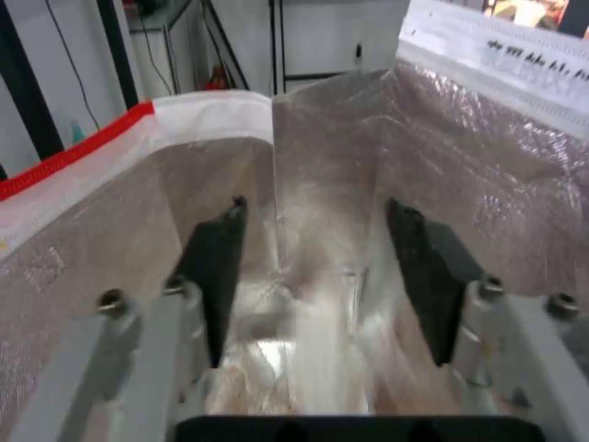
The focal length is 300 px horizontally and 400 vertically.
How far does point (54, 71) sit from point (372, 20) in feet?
7.966

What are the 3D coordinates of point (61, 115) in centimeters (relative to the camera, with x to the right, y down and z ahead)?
(-69.1, -23.5, 86.9)

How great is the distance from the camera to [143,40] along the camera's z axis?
4.751 feet

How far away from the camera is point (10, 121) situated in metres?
0.729

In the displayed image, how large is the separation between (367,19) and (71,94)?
2.363 metres

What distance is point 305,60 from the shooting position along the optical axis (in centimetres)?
270.9

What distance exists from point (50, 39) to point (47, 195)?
3.134 ft

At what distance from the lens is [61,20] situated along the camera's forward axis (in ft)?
2.953

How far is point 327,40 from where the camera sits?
264.1cm

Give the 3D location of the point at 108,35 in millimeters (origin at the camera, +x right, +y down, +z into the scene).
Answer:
(-690, -512, 1085)

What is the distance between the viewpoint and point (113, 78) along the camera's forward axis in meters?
1.185

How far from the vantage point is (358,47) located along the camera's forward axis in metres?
2.685

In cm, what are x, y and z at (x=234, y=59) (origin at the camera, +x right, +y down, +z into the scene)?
(-51.4, -102.1, 249.2)

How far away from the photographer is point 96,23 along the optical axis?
42.30 inches

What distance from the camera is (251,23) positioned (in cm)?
250.1

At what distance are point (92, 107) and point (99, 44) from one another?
196 mm
